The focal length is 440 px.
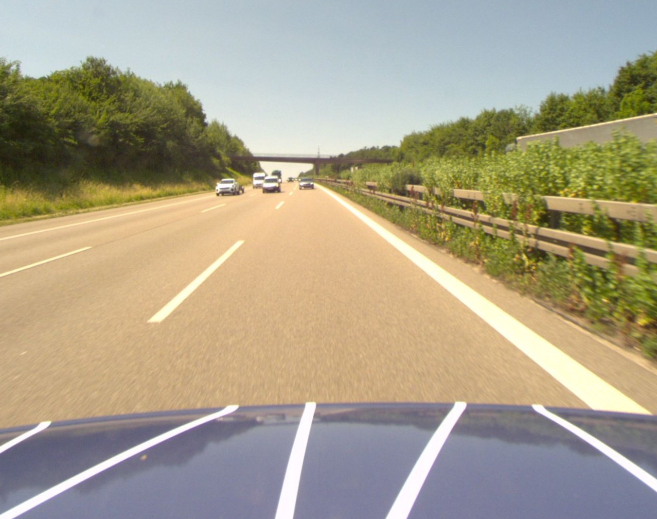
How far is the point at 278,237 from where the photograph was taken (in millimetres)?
12249

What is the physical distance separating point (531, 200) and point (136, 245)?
9.51 metres

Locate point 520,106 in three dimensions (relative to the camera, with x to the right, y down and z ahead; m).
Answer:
(26.49, -21.37, 59.65)

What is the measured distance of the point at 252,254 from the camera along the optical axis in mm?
9816

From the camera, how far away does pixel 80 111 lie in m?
36.9

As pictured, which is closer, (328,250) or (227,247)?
(328,250)

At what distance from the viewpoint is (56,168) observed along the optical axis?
3368cm

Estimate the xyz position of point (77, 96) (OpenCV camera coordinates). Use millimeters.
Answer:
(-22641, -14517, 36870)

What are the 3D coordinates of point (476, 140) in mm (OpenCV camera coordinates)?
(24214, -19742, 71586)

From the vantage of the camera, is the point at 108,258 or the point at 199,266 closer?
the point at 199,266

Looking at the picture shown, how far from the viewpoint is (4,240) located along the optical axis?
13.8 metres

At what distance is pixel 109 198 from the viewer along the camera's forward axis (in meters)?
33.4

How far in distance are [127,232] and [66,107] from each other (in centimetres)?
2849

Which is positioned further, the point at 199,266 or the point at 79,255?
the point at 79,255

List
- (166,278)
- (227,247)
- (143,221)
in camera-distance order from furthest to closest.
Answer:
(143,221) → (227,247) → (166,278)

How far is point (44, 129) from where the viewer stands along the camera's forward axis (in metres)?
30.8

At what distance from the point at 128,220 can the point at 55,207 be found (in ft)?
33.0

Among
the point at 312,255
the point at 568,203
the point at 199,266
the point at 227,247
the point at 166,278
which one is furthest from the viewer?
the point at 227,247

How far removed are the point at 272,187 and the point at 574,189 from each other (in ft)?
132

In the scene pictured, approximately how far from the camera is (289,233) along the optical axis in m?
13.2

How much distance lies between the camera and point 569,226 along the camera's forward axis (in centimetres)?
588

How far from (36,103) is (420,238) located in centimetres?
3177

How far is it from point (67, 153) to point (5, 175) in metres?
9.89
